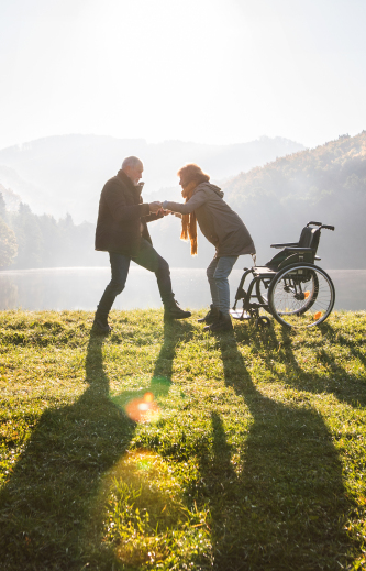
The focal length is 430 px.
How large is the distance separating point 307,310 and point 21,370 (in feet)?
16.8

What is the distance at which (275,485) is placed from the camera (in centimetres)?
313

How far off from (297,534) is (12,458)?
2.09m

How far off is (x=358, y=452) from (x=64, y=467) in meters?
2.23

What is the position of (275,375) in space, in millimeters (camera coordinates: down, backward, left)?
(1100, -5770, -1173)

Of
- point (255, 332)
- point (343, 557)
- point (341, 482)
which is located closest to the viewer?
point (343, 557)

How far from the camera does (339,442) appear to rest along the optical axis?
372cm

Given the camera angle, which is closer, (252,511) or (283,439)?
(252,511)

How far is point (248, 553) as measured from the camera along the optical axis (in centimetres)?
249

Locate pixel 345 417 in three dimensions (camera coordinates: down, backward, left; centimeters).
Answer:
(119, -430, -152)

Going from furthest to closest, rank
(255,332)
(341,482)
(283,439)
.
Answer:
1. (255,332)
2. (283,439)
3. (341,482)

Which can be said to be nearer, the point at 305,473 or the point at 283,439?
the point at 305,473

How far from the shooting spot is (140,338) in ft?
24.7

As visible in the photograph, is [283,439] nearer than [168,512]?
No

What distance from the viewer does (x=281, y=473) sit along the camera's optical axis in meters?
3.29

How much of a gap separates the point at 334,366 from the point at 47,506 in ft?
13.9

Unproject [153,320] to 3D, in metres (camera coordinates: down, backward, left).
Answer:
(0.62, -8.54, 0.59)

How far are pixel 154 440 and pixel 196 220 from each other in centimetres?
503

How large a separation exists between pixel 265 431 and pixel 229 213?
4.59 metres

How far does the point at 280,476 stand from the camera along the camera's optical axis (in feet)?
10.6

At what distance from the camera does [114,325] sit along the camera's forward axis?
831 centimetres

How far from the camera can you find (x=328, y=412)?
14.6ft

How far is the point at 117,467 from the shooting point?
3376mm
